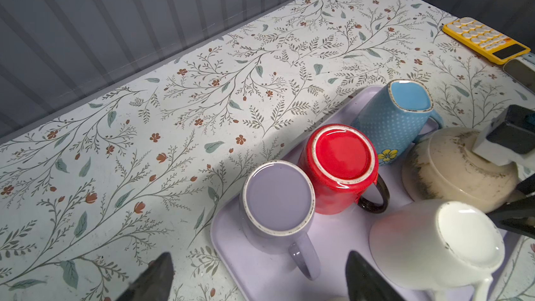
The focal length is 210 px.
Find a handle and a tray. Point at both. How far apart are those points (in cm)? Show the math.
Handle: pixel (301, 250), depth ~ 21.0 cm
Tray: pixel (284, 298), depth ~ 24.5 cm
Gap in the image plane ~ 6.9 cm
Depth gap = 24.5 - 21.0 = 3.5 cm
Total distance = sqrt(gap in the image plane**2 + depth gap**2) = sqrt(6.9**2 + 3.5**2) = 7.7 cm
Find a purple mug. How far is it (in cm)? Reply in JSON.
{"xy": [278, 196], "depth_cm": 21.7}
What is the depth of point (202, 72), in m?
0.429
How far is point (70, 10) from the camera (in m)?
0.334
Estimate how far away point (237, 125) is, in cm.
36.7
